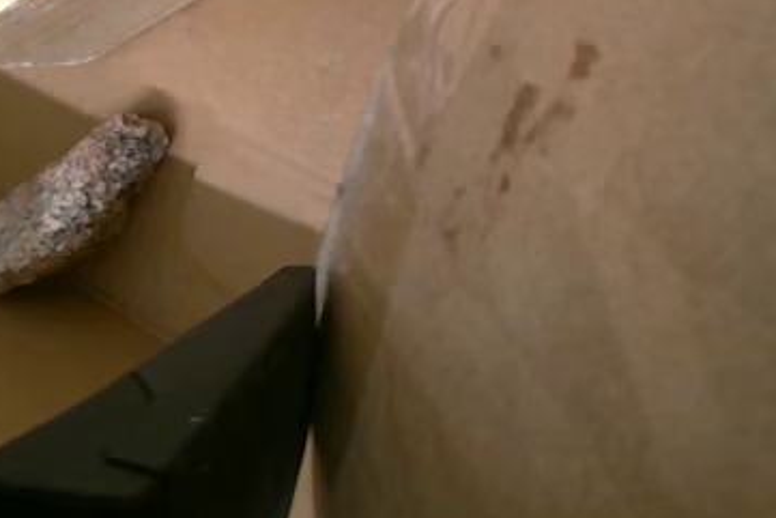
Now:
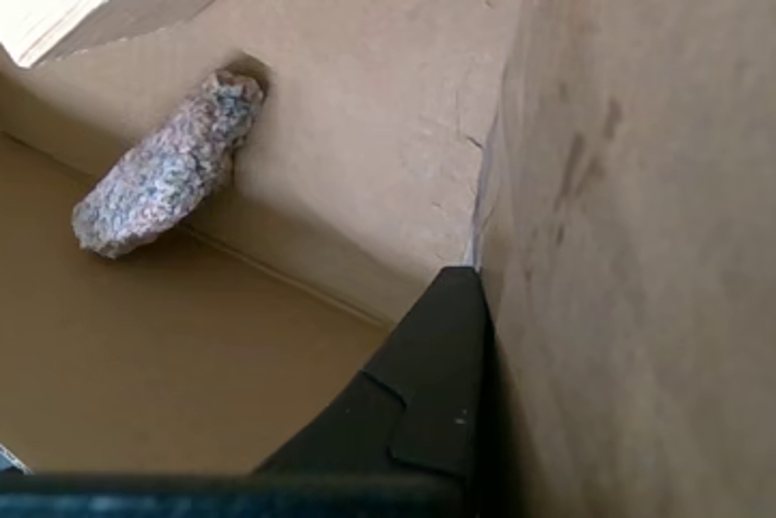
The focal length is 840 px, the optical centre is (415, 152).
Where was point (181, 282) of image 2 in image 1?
[52, 329]
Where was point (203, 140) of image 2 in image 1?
[98, 178]
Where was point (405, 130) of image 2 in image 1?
[310, 189]
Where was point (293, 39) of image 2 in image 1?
[208, 87]
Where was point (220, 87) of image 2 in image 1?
[124, 126]
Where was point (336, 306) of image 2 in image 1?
hidden
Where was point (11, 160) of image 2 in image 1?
out of view
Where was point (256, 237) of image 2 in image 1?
[142, 293]
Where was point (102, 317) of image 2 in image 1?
out of view
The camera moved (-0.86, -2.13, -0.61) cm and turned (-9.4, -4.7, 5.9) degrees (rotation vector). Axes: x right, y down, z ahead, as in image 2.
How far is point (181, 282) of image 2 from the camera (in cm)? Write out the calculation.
Match in image 1: (52, 329)
Lens distortion: small
With the camera's turn undone = (52, 329) rotated by (9.4, 4.7, -5.9) degrees = (150, 216)
Disparity in y = 216 − 282 = -66 px
Pixels from centre = 216 − 152 = 64 px
Depth = (focal length × move down − pixels from centre × move ahead) ÷ disparity = (840 × (-2.13) − 64 × (-0.61)) ÷ (-66) = (-1789.2 − (-39.04)) ÷ (-66) = -1750.16 ÷ (-66) = 26.5 cm
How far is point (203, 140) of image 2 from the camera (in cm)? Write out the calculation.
Match in image 1: (98, 178)
Lens distortion: small
With the camera's turn undone = (98, 178) rotated by (9.4, 4.7, -5.9) degrees = (170, 69)
Disparity in y = 69 − 140 = -71 px
Pixels from centre = 69 − 152 = -83 px
Depth = (focal length × move down − pixels from centre × move ahead) ÷ disparity = (840 × (-2.13) − (-83) × (-0.61)) ÷ (-71) = (-1789.2 − 50.63) ÷ (-71) = -1839.83 ÷ (-71) = 25.9 cm
